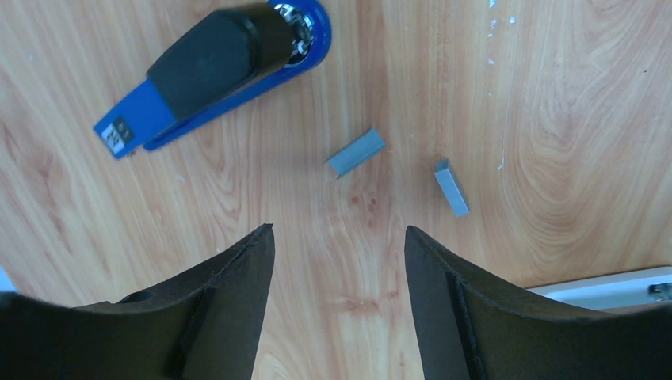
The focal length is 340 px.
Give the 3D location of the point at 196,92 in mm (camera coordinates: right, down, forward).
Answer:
(-60, -42, 141)

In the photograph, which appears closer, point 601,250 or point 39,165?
point 601,250

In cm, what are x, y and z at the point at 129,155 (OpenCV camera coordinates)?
(-15.6, -2.8, 24.9)

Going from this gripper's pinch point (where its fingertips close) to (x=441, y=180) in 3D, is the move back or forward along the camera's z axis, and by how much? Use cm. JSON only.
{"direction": "forward", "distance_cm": 3.0}

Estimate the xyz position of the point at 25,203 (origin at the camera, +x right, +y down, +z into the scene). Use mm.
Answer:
(-294, 10, 315)

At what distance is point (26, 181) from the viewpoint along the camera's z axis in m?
0.298

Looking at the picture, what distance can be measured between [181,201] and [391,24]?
0.634 ft

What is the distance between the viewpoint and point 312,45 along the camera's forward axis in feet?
0.550

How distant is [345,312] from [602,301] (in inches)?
6.50

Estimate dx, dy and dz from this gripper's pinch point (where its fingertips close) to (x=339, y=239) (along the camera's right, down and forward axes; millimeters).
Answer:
(0, 14, 83)

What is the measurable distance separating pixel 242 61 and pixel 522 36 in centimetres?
12.1

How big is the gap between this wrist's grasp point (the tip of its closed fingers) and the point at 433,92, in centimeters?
8.6

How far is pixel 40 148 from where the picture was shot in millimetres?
272

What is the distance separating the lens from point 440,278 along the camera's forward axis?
0.097 metres

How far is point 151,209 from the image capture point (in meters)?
0.271

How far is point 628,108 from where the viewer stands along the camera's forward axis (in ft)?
0.497

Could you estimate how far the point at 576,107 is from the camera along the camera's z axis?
0.157 metres

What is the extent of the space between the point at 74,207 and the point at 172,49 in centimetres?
24.1

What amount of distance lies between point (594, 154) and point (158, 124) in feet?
0.704

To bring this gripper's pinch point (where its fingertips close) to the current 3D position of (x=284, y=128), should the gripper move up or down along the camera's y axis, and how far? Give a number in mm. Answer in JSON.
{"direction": "up", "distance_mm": 56}

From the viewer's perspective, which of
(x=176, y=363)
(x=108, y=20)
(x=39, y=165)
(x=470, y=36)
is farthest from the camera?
(x=39, y=165)

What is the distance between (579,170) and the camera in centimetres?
17.0

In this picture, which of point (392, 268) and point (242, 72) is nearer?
point (242, 72)

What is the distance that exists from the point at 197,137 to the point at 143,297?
0.170 metres

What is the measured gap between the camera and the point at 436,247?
0.117m

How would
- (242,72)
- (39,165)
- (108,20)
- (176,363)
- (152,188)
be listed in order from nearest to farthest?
(176,363)
(242,72)
(108,20)
(152,188)
(39,165)

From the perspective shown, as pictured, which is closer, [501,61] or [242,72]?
[242,72]
